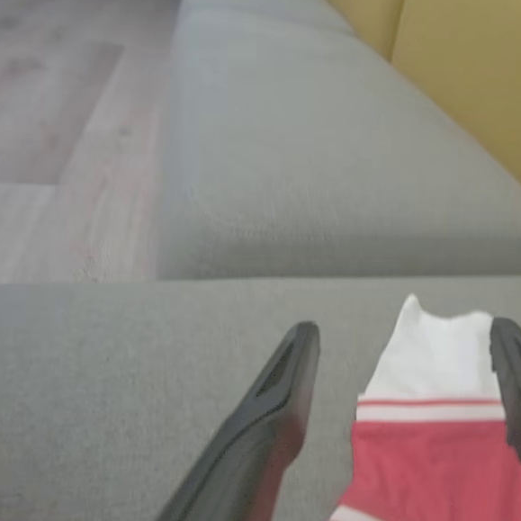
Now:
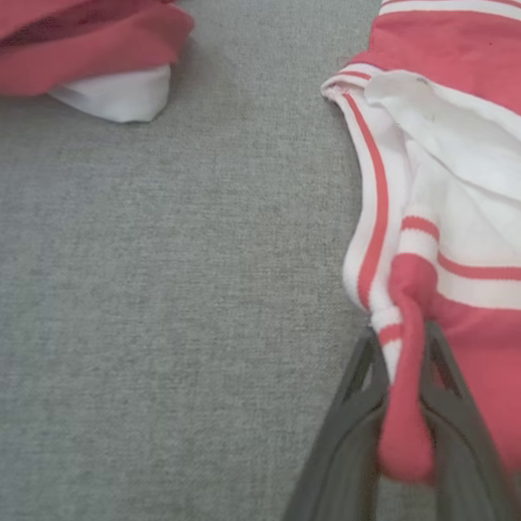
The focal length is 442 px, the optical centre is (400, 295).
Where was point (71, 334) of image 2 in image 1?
out of view
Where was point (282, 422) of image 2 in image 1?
out of view
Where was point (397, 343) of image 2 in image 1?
out of view
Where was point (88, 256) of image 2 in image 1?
out of view
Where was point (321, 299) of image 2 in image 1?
out of view
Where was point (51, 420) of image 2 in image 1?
out of view
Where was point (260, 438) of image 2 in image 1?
out of view
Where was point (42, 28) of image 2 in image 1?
out of view
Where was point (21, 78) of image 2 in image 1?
out of view
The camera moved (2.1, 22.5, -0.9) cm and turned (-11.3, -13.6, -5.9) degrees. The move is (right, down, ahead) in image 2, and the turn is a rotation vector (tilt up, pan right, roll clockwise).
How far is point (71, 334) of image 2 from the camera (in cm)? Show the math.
Match in image 1: out of view, so can't triangulate
Depth ≈ 11.9 cm
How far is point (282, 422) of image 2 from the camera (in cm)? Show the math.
Match in image 1: out of view, so can't triangulate
Depth ≈ 11.8 cm
